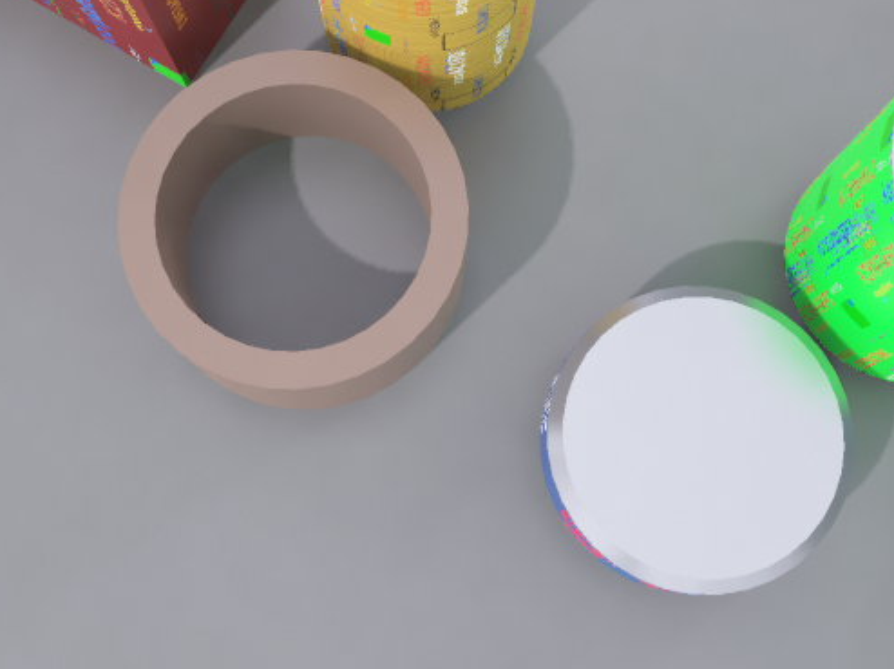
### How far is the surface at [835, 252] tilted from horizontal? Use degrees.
90°

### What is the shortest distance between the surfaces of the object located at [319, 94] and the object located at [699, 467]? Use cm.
4cm

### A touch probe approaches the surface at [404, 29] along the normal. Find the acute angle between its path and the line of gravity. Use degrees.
90°

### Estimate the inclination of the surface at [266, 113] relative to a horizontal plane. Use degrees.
90°

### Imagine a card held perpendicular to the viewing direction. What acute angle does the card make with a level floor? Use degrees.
10°

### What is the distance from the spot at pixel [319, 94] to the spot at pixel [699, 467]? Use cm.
15cm

